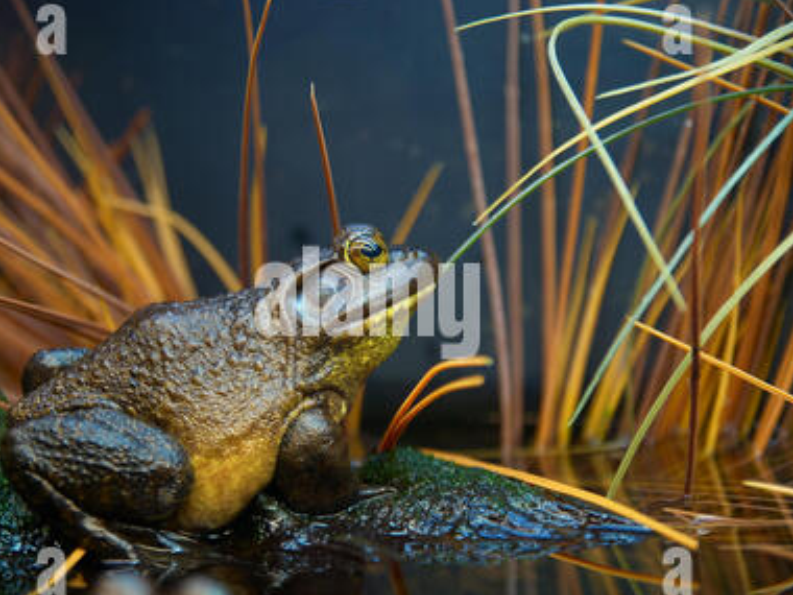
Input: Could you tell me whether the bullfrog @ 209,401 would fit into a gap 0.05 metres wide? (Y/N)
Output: N
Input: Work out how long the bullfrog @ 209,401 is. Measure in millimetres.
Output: Roughly 145 millimetres
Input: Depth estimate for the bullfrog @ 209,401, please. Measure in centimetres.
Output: Roughly 33.2 centimetres
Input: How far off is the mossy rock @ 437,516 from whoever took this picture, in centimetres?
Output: Roughly 33.8 centimetres
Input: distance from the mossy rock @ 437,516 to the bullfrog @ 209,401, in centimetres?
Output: Roughly 8.1 centimetres
